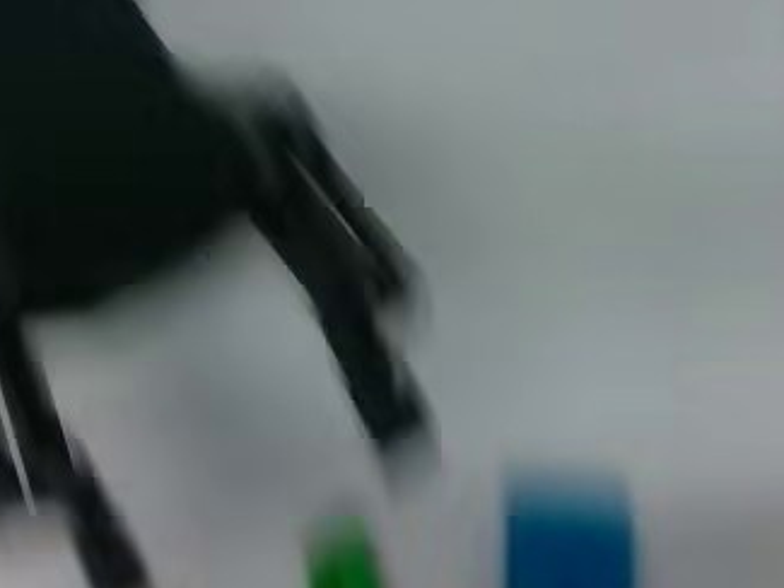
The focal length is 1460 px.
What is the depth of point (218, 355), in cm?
38.6
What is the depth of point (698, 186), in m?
0.407
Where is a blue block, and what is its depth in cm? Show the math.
Pixel: (570, 553)
Opposite edges: (508, 554), (636, 559)
Apparent span = √((636 − 508)² + (559 − 554)²) = 128 px
Actual span ≈ 2.9 cm
Depth = focal length × actual span ÷ apparent span = 1460 × 2.9 ÷ 128 = 33.1 cm
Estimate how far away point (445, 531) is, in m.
0.360
